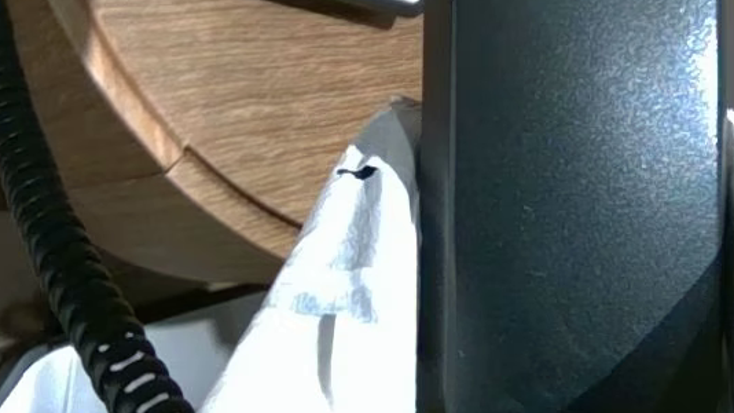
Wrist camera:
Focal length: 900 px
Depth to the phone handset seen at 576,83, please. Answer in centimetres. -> about 9.1cm
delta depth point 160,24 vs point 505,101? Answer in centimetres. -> about 29.7cm
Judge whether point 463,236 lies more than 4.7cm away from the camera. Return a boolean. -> true
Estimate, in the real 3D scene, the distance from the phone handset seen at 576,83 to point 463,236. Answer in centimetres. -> about 2.0cm
